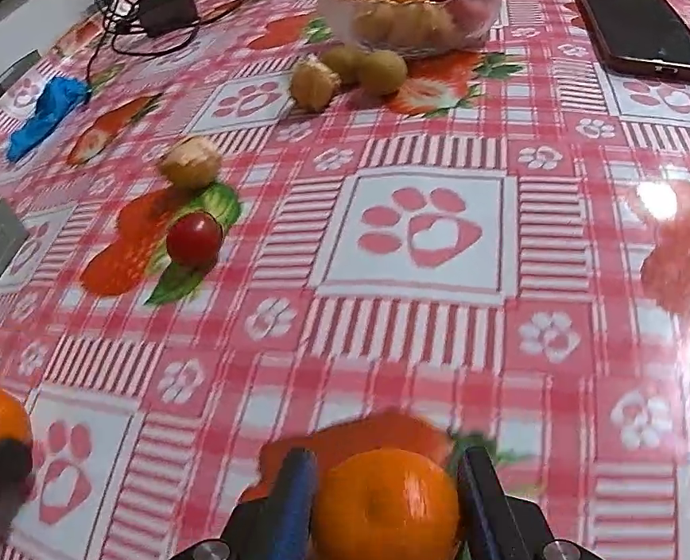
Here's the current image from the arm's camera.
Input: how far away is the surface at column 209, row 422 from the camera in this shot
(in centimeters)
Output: ~15.4cm
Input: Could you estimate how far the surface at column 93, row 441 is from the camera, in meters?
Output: ~0.161m
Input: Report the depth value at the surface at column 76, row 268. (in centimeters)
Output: ~23.2cm
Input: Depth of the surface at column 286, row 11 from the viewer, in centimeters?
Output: ~41.1cm
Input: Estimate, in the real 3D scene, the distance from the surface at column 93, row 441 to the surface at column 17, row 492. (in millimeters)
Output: ~47mm
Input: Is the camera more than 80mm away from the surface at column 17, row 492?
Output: Yep
